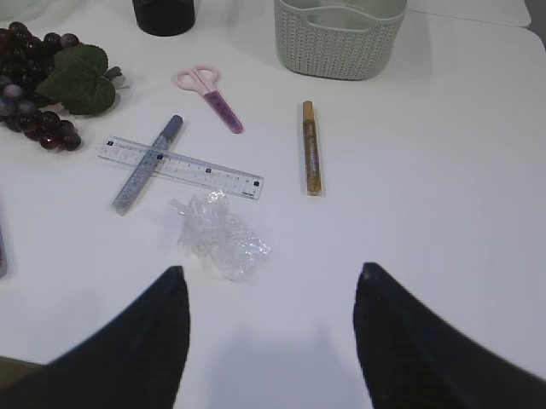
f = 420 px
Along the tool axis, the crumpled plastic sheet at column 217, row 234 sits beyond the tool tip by 23.5 cm.
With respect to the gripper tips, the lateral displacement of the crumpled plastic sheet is 4.4 cm left.
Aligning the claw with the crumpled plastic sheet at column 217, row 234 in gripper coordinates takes 4.4 cm left and 12.5 cm down.
